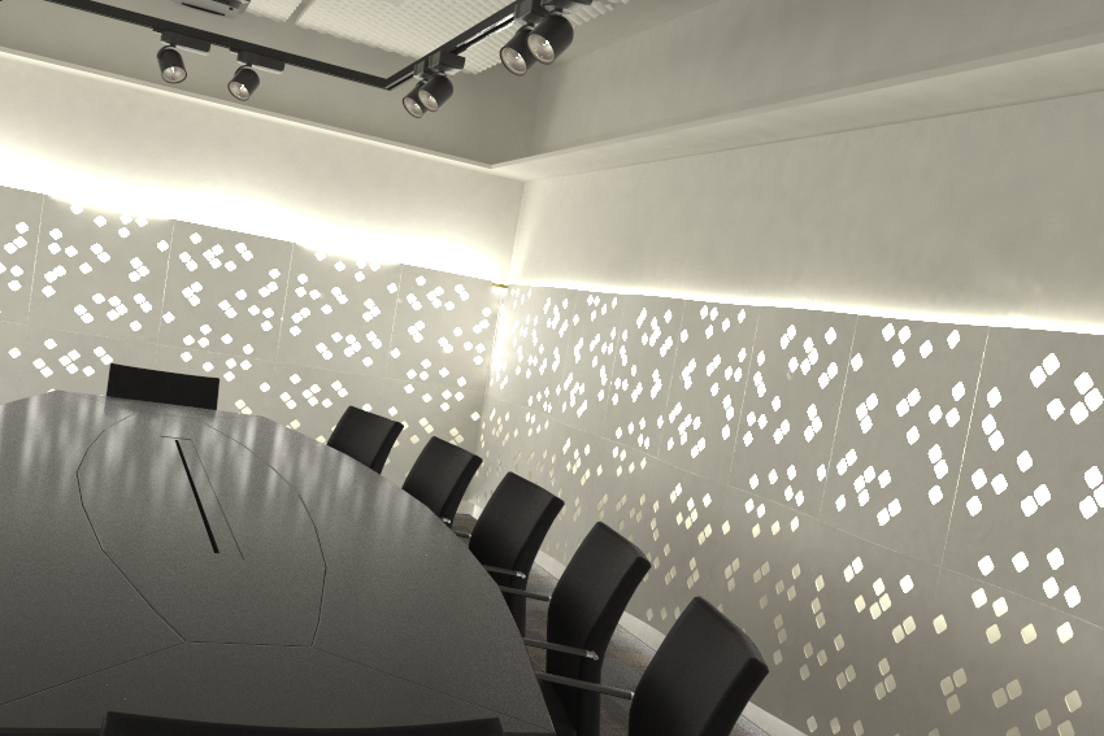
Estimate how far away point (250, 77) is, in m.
4.560
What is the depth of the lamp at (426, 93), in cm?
423.1
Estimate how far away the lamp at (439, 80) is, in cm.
403.2
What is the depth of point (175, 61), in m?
4.420
